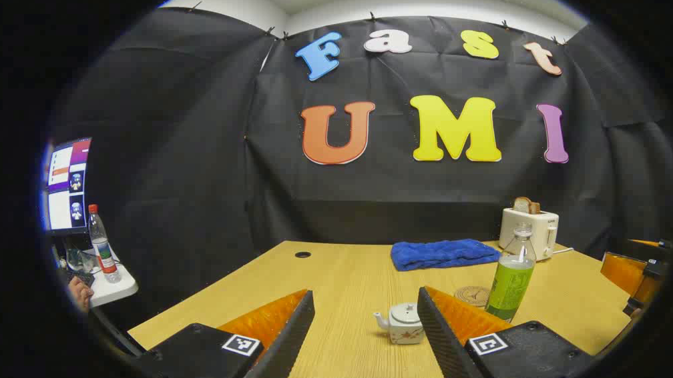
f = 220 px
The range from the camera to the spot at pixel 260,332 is 8 cm.
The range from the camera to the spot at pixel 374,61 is 78 cm.
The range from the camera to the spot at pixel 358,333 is 26 cm.
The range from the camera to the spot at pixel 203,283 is 66 cm.
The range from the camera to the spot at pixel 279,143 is 84 cm.
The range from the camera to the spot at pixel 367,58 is 80 cm.
